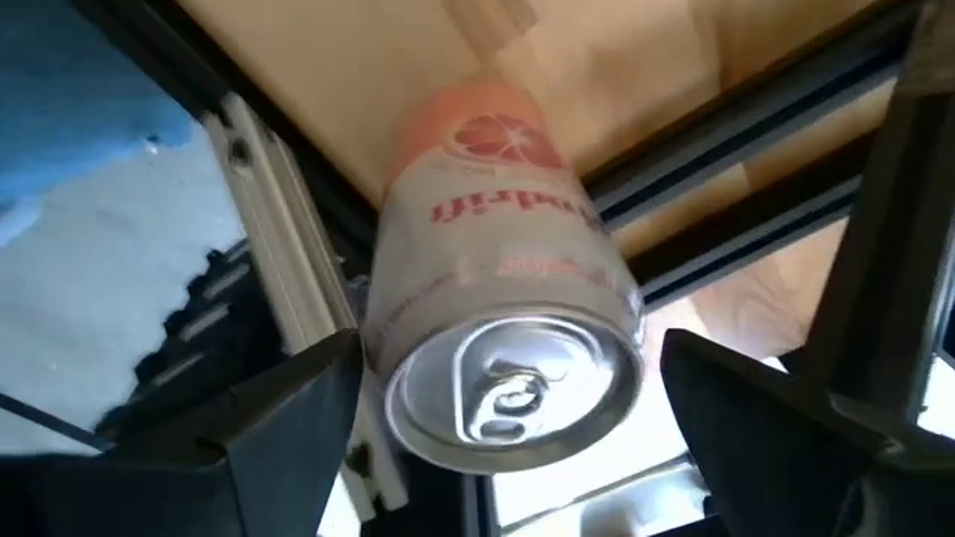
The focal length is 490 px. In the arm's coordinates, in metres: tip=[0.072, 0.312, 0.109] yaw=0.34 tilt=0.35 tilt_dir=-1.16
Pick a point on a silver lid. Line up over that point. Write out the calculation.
Silver lid: pixel (512, 390)
Where the gripper would land: (525, 352)
Offset right in the picture ~ -0.003 m
Offset up in the picture ~ -0.008 m
Picture right, in the arm's axes = (cos(yaw), sin(yaw)) = (cos(0.34), sin(0.34)) = (0.943, 0.333)
Picture up, in the arm's axes = (-sin(yaw), cos(yaw)) = (-0.333, 0.943)
Move = offset right * picture right + offset up * picture up = -0.003 * (0.943, 0.333) + (-0.008) * (-0.333, 0.943) = (0.000, -0.009) m
Goal = tip + move = (0.072, 0.312) + (0.000, -0.009) = (0.072, 0.303) m
Distance to move = sqrt(0.000**2 + (-0.009)**2) = 0.009 m
Lined up before moving (within 0.02 m)? 0.009 < 0.02, so yes
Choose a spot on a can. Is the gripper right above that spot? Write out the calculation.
Can: pixel (505, 318)
Where the gripper would land: (525, 352)
Offset right in the picture ~ -0.005 m
Offset up in the picture ~ 0.016 m
Picture right, in the arm's axes = (cos(yaw), sin(yaw)) = (cos(0.34), sin(0.34)) = (0.943, 0.333)
Picture up, in the arm's axes = (-sin(yaw), cos(yaw)) = (-0.333, 0.943)
Move = offset right * picture right + offset up * picture up = -0.005 * (0.943, 0.333) + 0.016 * (-0.333, 0.943) = (-0.010, 0.013) m
Goal = tip + move = (0.072, 0.312) + (-0.010, 0.013) = (0.062, 0.325) m
Distance to move = sqrt((-0.010)**2 + 0.013**2) = 0.016 m
Lined up (within 0.02 m)? 0.016 < 0.02, so yes
